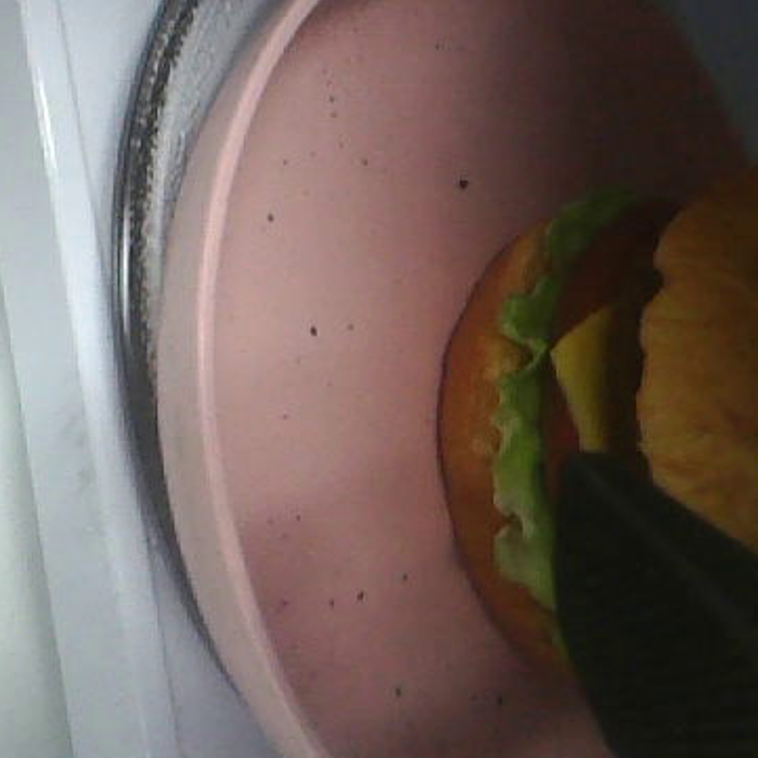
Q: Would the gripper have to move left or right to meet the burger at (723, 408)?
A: right
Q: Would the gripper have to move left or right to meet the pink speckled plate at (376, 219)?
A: right
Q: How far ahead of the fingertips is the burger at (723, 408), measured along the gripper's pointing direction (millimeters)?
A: 65 mm
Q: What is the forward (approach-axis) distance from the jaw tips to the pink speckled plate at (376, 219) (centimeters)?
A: 12.1 cm
